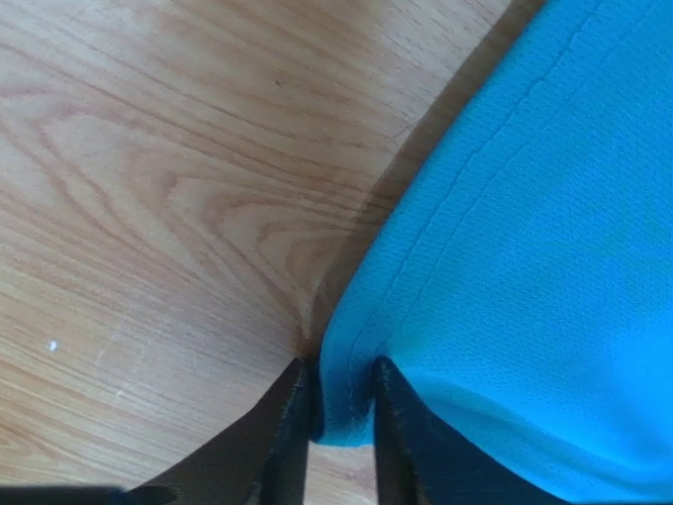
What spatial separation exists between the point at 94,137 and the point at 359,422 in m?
0.090

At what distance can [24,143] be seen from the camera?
112 millimetres

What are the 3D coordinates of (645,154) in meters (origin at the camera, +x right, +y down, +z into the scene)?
(0.060, -0.019, 0.124)

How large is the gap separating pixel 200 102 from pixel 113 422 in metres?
0.086

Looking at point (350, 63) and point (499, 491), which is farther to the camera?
point (350, 63)

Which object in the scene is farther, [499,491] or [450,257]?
[450,257]

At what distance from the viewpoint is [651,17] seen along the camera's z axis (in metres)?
0.109

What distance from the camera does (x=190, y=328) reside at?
5.52 inches

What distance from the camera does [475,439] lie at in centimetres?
16.5

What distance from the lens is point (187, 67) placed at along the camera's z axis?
0.351ft

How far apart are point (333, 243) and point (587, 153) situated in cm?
5.2

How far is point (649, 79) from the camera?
0.380 feet

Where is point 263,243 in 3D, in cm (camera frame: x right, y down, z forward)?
(-1.4, -0.2, 12.9)

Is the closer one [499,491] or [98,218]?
[499,491]

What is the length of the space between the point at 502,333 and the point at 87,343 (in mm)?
92

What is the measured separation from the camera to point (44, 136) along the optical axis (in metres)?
0.111

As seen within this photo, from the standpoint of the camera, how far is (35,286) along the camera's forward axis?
0.425 feet

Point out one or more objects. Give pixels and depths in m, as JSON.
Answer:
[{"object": "teal-blue t-shirt", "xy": [655, 193], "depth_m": 0.129}]
